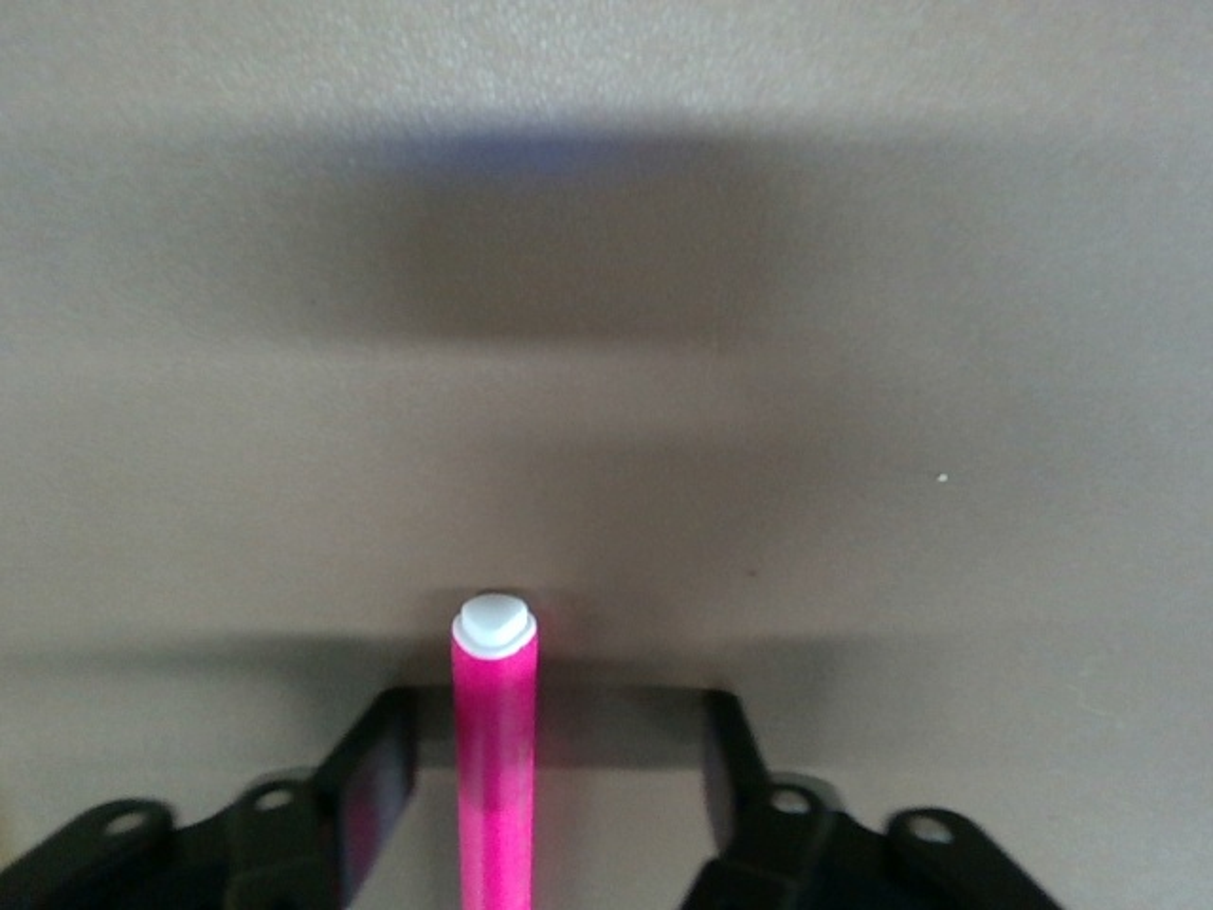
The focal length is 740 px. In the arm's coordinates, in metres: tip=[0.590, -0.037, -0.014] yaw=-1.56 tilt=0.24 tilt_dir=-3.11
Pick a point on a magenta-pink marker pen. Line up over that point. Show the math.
Magenta-pink marker pen: pixel (493, 759)
Going straight down, the gripper lands at: (562, 724)
Error right in the image ~ -0.012 m
Error up in the image ~ 0.009 m (as if seen from straight overhead; perspective puts the point's pixel below the landing spot)
Image right, in the arm's axes = (cos(yaw), sin(yaw)) = (cos(-1.56), sin(-1.56)) = (0.011, -1.000)
Image up, in the arm's axes = (-sin(yaw), cos(yaw)) = (1.000, 0.011)
Move = error right * image right + error up * image up = -0.012 * (0.011, -1.000) + 0.009 * (1.000, 0.011) = (0.009, 0.012) m
Goal = tip + move = (0.590, -0.037) + (0.009, 0.012) = (0.599, -0.025) m
Distance to move = sqrt(0.009**2 + 0.012**2) = 0.015 m
Lined up to begin with (within 0.02 m)? 0.015 < 0.02, so yes
